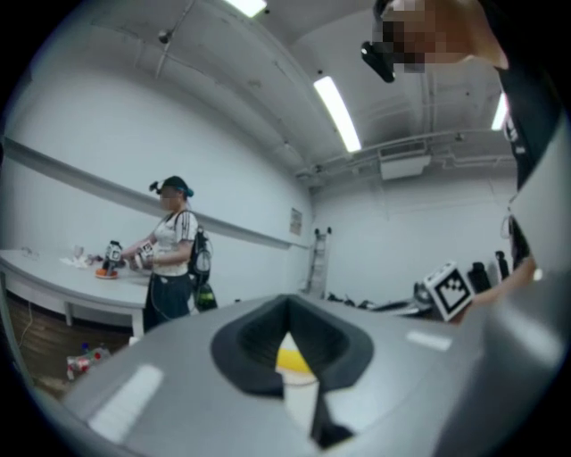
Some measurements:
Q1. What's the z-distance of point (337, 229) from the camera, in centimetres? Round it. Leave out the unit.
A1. 304

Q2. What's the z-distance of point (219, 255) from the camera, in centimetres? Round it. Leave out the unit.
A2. 167

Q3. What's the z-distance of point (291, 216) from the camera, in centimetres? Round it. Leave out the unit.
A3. 284

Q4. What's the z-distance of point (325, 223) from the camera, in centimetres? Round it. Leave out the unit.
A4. 327

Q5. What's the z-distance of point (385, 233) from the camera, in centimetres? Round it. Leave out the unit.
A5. 239

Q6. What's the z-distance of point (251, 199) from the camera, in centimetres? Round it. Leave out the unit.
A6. 205

